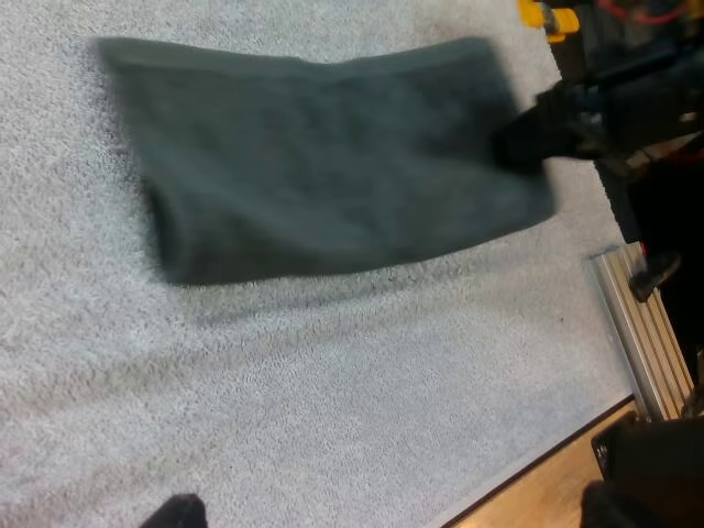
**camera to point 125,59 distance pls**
32.7 centimetres

